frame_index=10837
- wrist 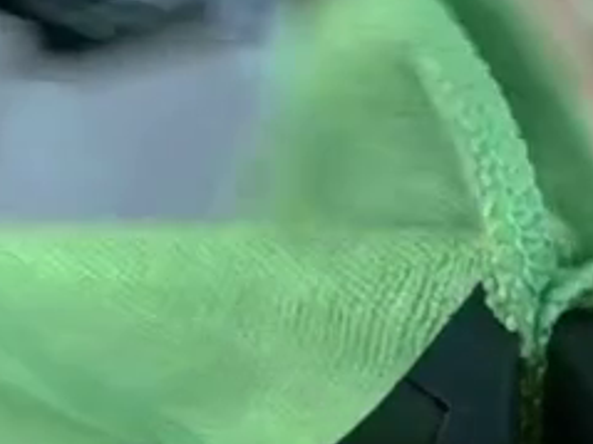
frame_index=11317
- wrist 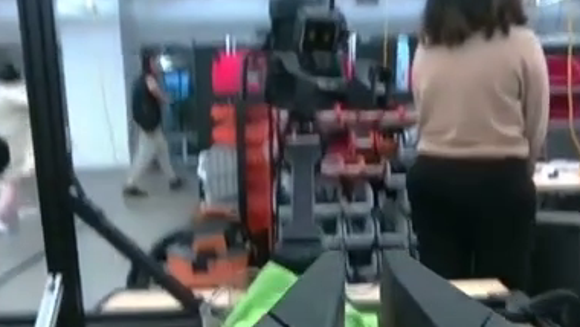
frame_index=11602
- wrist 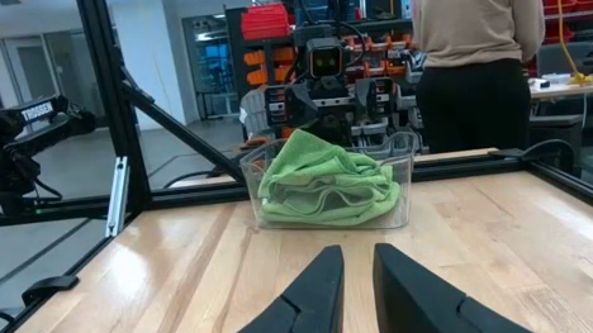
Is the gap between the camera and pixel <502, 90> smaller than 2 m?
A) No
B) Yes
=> B) Yes
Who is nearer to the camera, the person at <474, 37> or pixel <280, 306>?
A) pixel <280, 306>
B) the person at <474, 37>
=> A) pixel <280, 306>
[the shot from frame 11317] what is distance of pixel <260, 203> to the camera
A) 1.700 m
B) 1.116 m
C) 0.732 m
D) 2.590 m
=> D) 2.590 m
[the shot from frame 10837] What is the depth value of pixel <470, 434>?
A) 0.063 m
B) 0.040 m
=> A) 0.063 m
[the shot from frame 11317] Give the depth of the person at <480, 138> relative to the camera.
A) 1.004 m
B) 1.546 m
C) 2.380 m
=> B) 1.546 m
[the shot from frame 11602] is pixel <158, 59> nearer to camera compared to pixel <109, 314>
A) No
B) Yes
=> A) No
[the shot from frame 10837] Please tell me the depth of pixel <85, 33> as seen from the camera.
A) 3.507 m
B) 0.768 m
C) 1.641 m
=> B) 0.768 m
